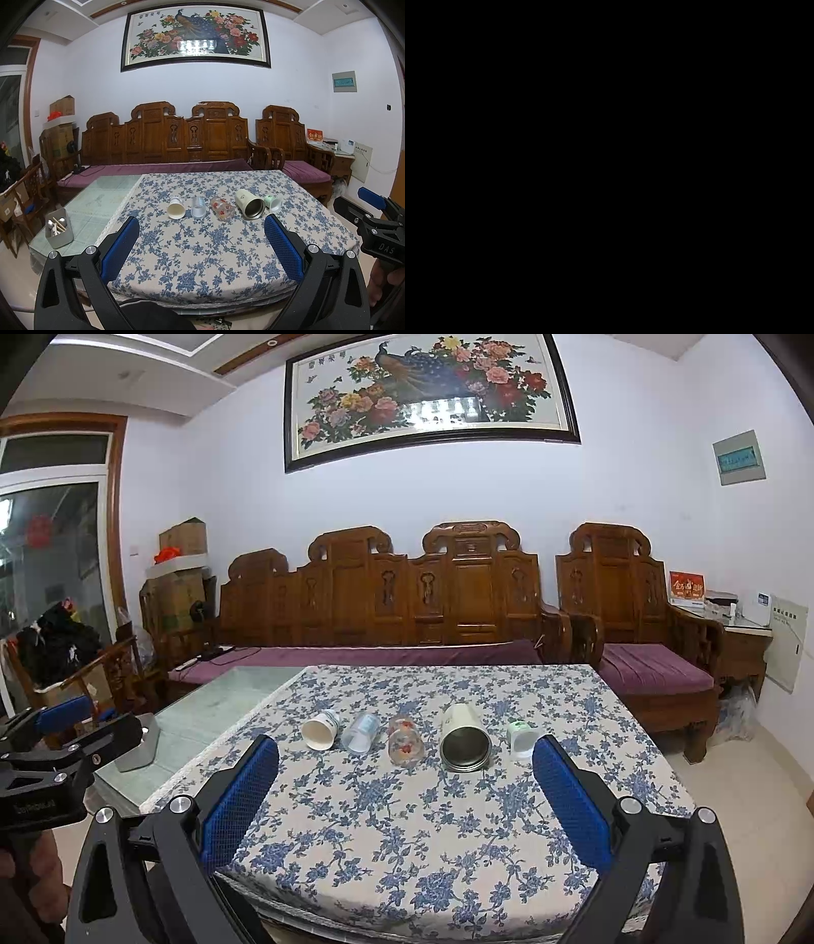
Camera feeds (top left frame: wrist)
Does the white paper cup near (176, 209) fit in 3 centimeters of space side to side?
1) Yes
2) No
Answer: 2
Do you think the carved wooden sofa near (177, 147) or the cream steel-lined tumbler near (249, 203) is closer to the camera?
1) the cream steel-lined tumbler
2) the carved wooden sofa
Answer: 1
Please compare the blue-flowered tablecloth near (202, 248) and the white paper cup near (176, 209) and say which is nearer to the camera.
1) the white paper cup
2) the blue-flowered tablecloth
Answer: 2
